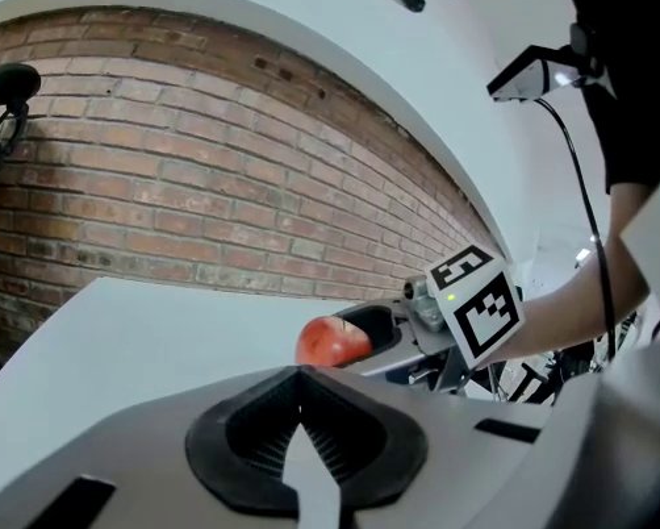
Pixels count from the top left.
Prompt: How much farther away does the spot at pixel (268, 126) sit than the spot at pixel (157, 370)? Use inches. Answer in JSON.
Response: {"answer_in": 10.9}

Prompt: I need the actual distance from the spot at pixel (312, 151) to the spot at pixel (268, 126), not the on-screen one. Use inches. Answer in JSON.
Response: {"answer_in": 5.6}

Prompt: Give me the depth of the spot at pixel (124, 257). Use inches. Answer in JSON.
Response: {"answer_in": 12.7}

